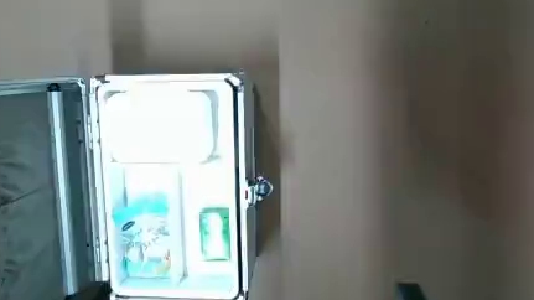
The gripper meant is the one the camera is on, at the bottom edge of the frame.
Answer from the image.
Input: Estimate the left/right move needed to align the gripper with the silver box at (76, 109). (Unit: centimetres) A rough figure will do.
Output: Relative to the jaws, the side-to-side position of the silver box at (76, 109) is 21 cm to the left.
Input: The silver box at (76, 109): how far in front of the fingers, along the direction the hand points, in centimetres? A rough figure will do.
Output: Along the tool axis, the silver box at (76, 109) sits beyond the tool tip by 35 cm.
